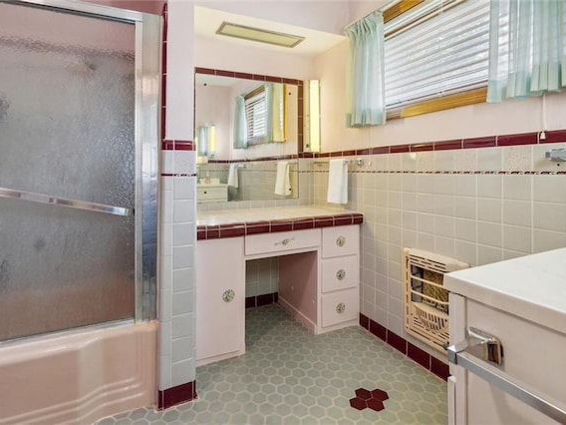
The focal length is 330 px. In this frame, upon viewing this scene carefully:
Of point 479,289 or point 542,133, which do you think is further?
point 542,133

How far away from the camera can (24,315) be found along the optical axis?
1.33 metres

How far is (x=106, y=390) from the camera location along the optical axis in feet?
4.54

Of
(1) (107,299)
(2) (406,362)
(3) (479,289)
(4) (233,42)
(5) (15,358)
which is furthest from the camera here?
(4) (233,42)

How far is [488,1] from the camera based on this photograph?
1.48m

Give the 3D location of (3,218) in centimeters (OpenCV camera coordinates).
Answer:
(-114, 3, 129)

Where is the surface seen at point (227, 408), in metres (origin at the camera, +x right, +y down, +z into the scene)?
(-0.24, 0.86, 1.44)

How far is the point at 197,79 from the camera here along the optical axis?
2.17m

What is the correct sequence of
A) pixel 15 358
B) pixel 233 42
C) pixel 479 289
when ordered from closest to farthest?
1. pixel 479 289
2. pixel 15 358
3. pixel 233 42

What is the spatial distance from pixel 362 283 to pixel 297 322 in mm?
514

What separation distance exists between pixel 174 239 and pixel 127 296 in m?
0.35

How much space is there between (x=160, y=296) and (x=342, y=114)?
169 centimetres

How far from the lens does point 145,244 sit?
57.8 inches

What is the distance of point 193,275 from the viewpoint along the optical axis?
149cm

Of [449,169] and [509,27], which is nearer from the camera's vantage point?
[509,27]

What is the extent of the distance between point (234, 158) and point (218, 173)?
0.16 metres

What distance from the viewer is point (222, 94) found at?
2.28 metres

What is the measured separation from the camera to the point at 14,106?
1.28 meters

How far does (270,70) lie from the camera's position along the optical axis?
8.02ft

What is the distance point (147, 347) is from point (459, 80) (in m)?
1.92

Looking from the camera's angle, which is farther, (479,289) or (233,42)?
(233,42)

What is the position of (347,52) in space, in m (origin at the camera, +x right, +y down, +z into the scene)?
(0.43, -1.08, 2.24)

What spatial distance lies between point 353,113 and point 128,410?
1.99m
